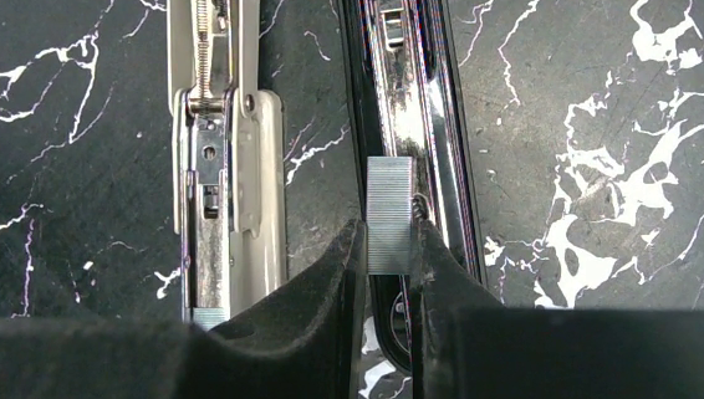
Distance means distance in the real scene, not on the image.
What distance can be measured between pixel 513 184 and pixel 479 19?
0.06 meters

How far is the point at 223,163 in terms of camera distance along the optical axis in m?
0.17

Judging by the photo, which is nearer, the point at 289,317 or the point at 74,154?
the point at 289,317

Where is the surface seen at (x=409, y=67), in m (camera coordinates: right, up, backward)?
(0.018, 0.040, -0.161)

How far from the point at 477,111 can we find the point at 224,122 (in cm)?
8.5

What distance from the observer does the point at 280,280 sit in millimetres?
197

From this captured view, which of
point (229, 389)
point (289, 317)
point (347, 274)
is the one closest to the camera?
point (229, 389)

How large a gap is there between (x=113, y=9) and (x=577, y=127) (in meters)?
0.17

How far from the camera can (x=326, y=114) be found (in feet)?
0.64

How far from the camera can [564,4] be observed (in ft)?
0.58

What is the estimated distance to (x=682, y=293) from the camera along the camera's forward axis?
7.07 inches

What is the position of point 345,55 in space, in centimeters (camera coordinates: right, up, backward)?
(-0.2, 5.0, -18.5)

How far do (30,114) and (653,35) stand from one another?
8.98 inches

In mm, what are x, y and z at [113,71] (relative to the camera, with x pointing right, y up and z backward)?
(-87, 47, -206)

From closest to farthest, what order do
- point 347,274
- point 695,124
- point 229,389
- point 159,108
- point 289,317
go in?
point 229,389 < point 289,317 < point 347,274 < point 695,124 < point 159,108

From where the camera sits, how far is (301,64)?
194 millimetres

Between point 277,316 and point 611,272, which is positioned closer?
point 277,316

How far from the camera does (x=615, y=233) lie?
18.2cm

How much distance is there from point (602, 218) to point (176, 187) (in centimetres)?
14.3

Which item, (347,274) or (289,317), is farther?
(347,274)

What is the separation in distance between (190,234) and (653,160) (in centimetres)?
15.8

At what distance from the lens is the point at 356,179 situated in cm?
19.5

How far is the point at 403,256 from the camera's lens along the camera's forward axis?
0.497 feet
